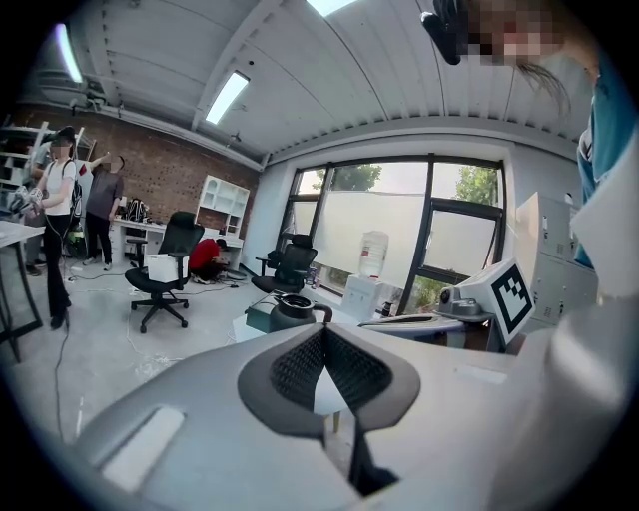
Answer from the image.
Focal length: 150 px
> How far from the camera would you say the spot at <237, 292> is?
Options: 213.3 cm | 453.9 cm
213.3 cm
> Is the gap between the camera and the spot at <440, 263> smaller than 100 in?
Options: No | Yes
Yes
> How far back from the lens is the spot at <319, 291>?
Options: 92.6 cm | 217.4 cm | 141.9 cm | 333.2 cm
217.4 cm
